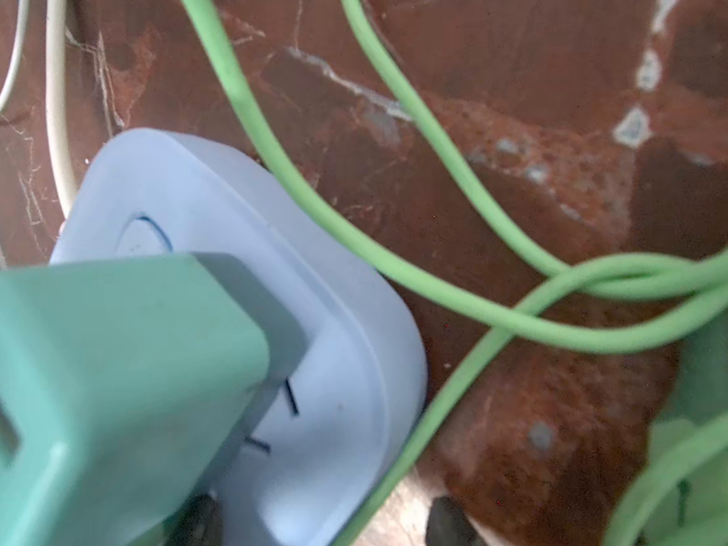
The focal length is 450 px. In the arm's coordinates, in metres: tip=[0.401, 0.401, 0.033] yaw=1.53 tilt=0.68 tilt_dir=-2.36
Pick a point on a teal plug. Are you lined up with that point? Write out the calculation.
Teal plug: pixel (113, 372)
Spot straight below the gripper: (315, 516)
Error right in the picture ≈ 0.003 m
Error up in the picture ≈ 0.040 m
Picture right, in the arm's axes = (cos(yaw), sin(yaw)) = (cos(1.53), sin(1.53)) = (0.041, 0.999)
Picture up, in the arm's axes = (-sin(yaw), cos(yaw)) = (-0.999, 0.041)
Move = error right × picture right + error up × picture up = 0.003 × (0.041, 0.999) + 0.040 × (-0.999, 0.041) = (-0.040, 0.005) m
New position = tip + move = (0.401, 0.401) + (-0.040, 0.005) = (0.361, 0.406) m
Distance to move = √((-0.040)² + 0.005²) = 0.040 m
Lined up (within 0.02 m)? 0.040 ≥ 0.02, so no
